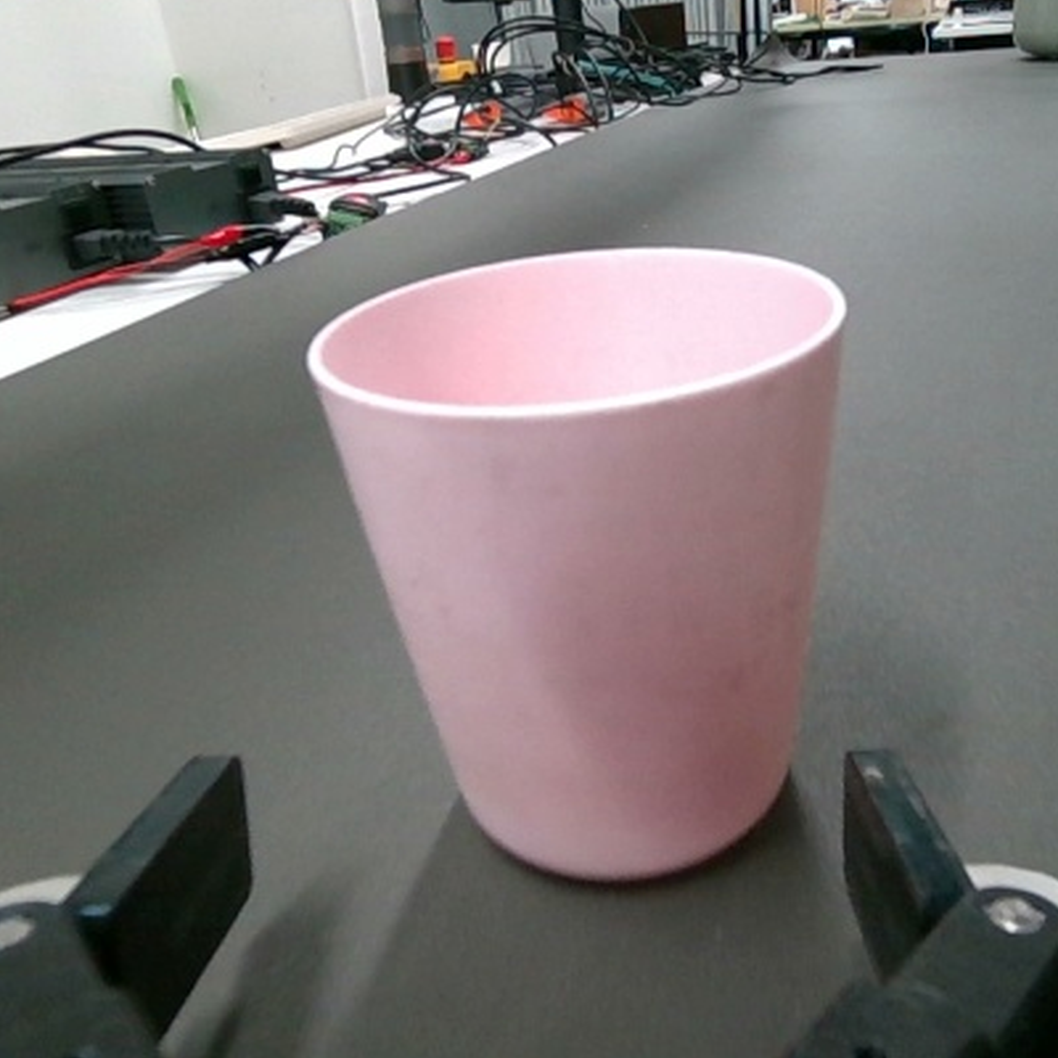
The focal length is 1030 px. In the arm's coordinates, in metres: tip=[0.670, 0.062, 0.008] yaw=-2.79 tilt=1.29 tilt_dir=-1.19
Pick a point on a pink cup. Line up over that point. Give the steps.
Pink cup: pixel (583, 437)
Where the gripper would land: (556, 843)
Gap right in the image ≈ 0.014 m
Gap up in the image ≈ -0.024 m (as if seen from straight overhead; perspective puts the point's pixel above the landing spot)
Image right, in the arm's axes = (cos(yaw), sin(yaw)) = (cos(-2.79), sin(-2.79)) = (-0.939, -0.344)
Image up, in the arm's axes = (-sin(yaw), cos(yaw)) = (0.344, -0.939)
Move = gap right × image right + gap up × image up = 0.014 × (-0.939, -0.344) + (-0.024) × (0.344, -0.939) = (-0.021, 0.018) m
Goal = tip + move = (0.670, 0.062) + (-0.021, 0.018) = (0.649, 0.080) m
Distance to move = √((-0.021)² + 0.018²) = 0.028 m
Lined up already (within 0.02 m)? 0.028 ≥ 0.02, so no
